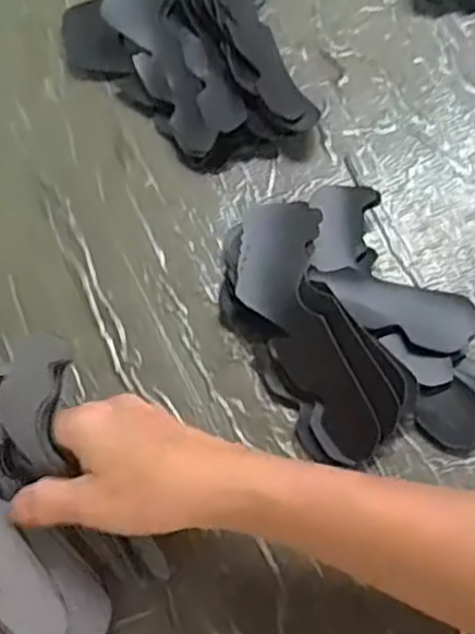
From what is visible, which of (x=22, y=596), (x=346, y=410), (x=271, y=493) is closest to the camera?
(x=271, y=493)

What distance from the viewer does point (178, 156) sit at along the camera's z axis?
0.494 metres

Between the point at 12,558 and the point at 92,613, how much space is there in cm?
4.9

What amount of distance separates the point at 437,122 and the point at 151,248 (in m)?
0.200

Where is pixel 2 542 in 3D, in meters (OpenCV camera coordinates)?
(-0.119, 0.115, 0.369)

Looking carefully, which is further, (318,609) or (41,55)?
(41,55)

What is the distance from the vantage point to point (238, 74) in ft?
1.600

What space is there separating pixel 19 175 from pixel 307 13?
222 mm

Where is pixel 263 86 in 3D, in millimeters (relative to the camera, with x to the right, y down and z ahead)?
(17, -143, 486)

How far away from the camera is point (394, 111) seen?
495mm

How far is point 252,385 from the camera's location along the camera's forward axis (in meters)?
0.434

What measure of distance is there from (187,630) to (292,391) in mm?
143

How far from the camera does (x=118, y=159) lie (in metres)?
0.497

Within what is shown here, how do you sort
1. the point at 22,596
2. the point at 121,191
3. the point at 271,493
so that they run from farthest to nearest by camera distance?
the point at 121,191, the point at 22,596, the point at 271,493

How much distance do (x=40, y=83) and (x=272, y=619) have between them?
373mm

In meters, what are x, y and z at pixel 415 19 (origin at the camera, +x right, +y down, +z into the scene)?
(0.119, -0.195, 0.515)

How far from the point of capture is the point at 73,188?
0.490 meters

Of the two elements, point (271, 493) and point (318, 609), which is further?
point (318, 609)

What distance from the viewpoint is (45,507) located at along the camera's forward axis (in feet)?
1.175

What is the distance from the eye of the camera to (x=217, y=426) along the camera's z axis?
0.429 metres

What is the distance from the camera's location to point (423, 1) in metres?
0.520

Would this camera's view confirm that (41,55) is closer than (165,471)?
No

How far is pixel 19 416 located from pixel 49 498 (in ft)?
0.163
